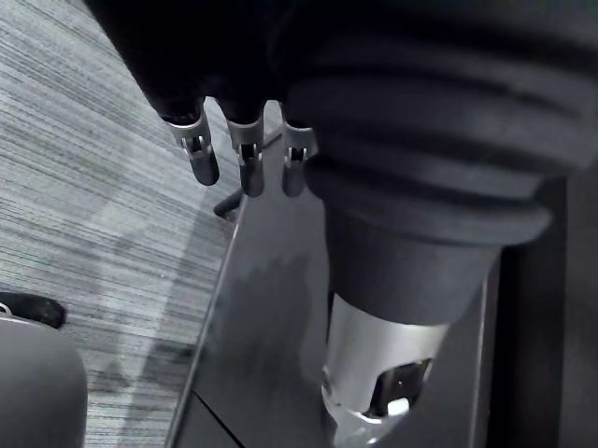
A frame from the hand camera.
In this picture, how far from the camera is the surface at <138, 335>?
546 millimeters

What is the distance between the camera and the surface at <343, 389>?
88 millimeters

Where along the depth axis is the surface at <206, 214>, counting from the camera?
637 millimeters

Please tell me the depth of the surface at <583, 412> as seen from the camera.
92 millimeters

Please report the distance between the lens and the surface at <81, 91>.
521 millimeters

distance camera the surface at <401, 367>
75 millimeters

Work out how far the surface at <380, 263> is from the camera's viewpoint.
62 millimeters

